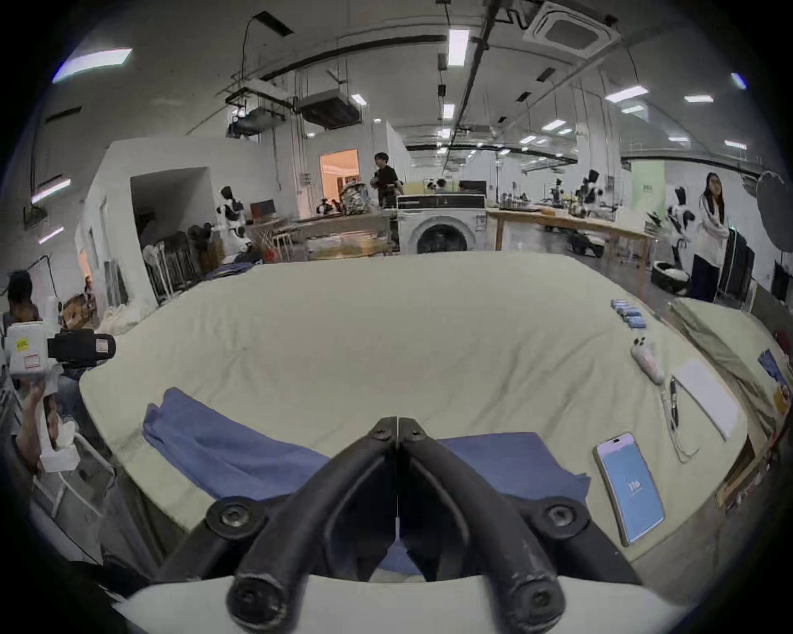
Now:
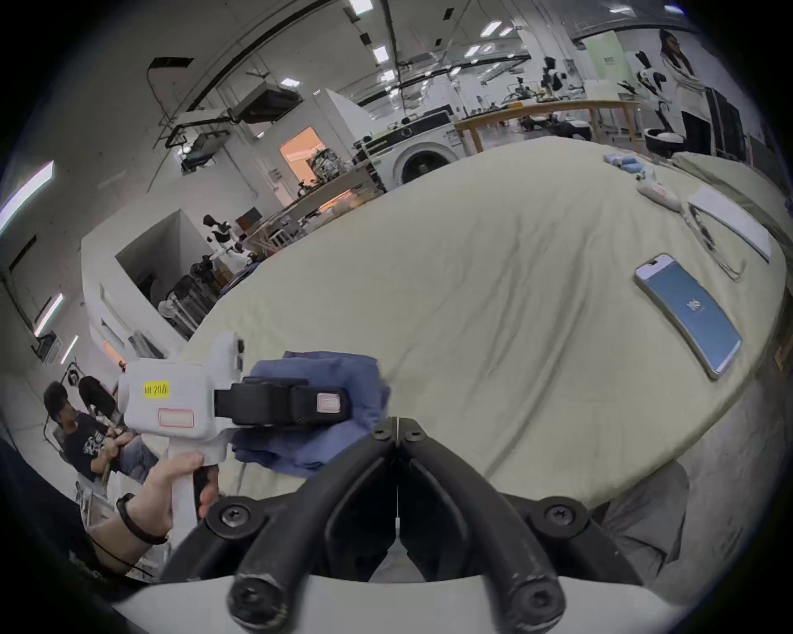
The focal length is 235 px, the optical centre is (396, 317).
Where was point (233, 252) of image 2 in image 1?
[234, 234]
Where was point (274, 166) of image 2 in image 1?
[308, 170]
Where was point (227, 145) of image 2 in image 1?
[277, 130]
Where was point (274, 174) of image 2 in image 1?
[304, 177]
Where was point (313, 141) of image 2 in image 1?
[352, 163]
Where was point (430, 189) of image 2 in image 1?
[442, 275]
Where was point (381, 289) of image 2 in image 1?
[368, 377]
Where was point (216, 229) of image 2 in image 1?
[229, 204]
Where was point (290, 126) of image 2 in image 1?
[339, 140]
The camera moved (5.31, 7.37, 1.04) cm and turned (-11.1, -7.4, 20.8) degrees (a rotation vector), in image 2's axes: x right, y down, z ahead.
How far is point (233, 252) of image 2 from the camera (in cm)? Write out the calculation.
Match in image 1: (234, 234)
Lens distortion: too large to triangulate
Estimated depth ≈ 332.8 cm
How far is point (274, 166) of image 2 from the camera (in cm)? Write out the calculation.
Match in image 1: (308, 170)
Lens distortion: too large to triangulate
Estimated depth ≈ 509.7 cm
